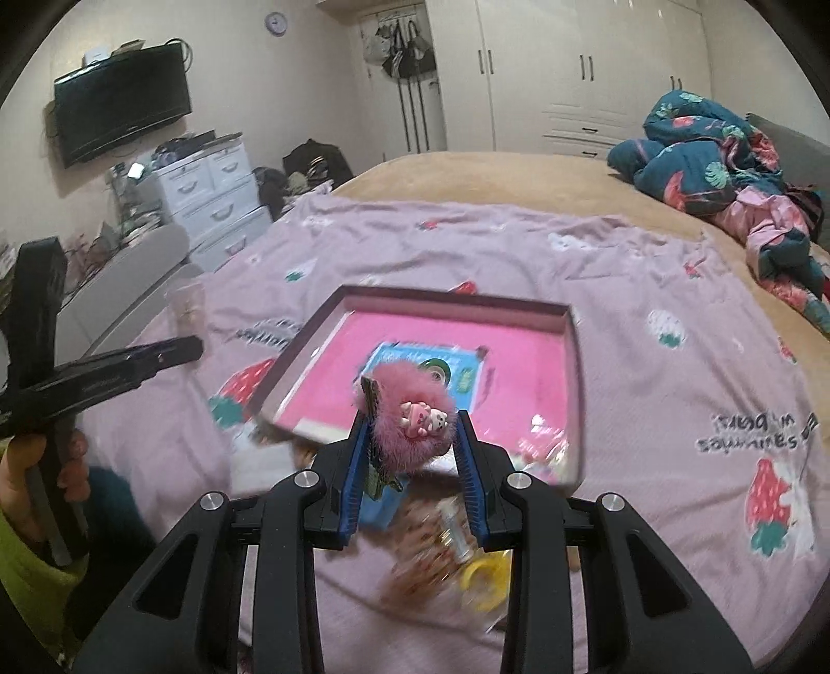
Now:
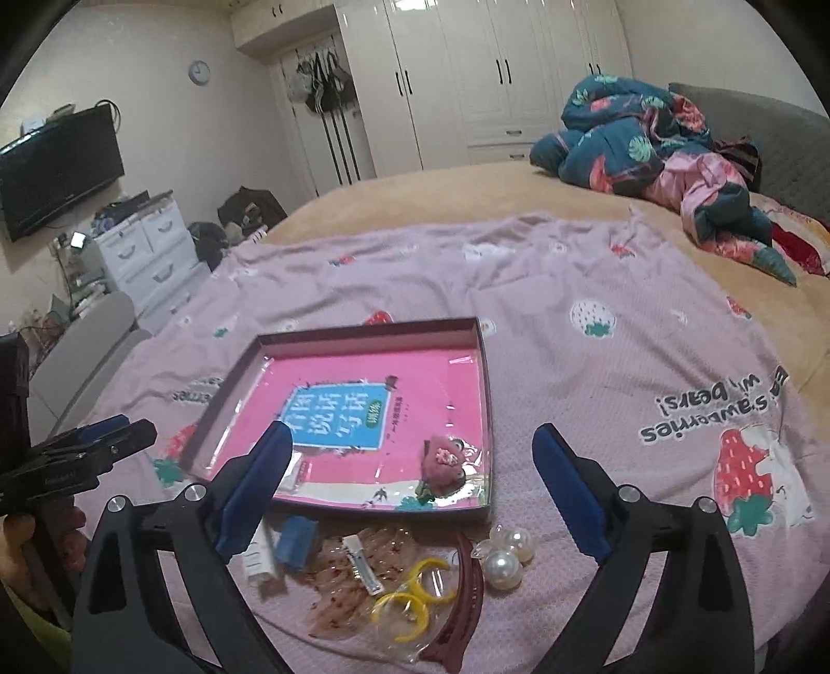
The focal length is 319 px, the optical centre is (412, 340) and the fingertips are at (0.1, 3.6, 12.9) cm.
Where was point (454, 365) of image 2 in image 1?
[543, 346]
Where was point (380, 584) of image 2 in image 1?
[468, 551]
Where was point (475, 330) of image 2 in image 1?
[567, 317]
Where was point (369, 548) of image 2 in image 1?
[461, 514]
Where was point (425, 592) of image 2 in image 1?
[508, 562]
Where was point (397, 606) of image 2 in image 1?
[478, 574]
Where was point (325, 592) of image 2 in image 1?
[408, 556]
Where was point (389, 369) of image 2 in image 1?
[479, 340]
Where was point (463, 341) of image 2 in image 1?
[552, 325]
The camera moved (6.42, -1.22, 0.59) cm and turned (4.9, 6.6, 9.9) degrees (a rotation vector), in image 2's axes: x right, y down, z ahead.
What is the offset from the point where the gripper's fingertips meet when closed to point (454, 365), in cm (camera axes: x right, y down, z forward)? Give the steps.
Same point in image 1: (543, 346)
Lens distortion: too large to triangulate
Estimated depth ≈ 35.6 cm
Right of the camera = (x - centre x) · depth / focal length = (454 - 412) · 35.6 / 319 = 4.7 cm
Down from the camera = (y - centre y) · depth / focal length = (365 - 340) · 35.6 / 319 = 2.8 cm
Offset = (right, down, depth) - fingertips = (4.7, 2.8, 35.6) - (0.1, 3.6, 12.9) = (4.6, -0.8, 22.7) cm
Between the fingers? no
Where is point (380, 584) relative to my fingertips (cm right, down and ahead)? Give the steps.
Same point in image 1: (468, 551)
Lens distortion: too large to triangulate
Estimated depth ≈ 16.7 cm
Right of the camera ≈ -2.1 cm
Down from the camera ≈ 16.3 cm
Offset = (right, down, depth) - fingertips = (-2.1, 16.3, 16.7) - (0.1, 3.6, 12.9) = (-2.2, 12.7, 3.8) cm
Between the fingers? no
